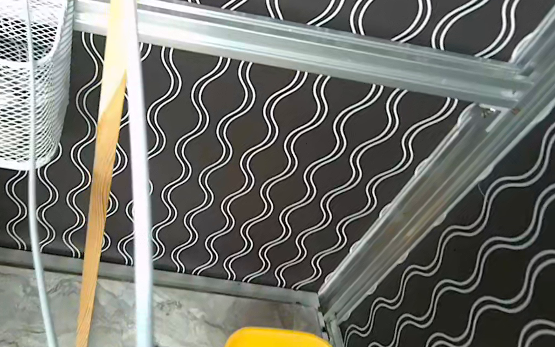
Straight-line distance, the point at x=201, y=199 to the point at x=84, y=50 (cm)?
25.0 centimeters.
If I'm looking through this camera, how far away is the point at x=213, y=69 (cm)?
45.2 centimeters.
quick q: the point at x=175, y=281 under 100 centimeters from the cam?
Yes.
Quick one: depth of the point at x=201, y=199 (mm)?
583 millimeters.
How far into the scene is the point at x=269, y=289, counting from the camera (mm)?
735 millimeters.
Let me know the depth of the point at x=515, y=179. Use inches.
21.0 inches.
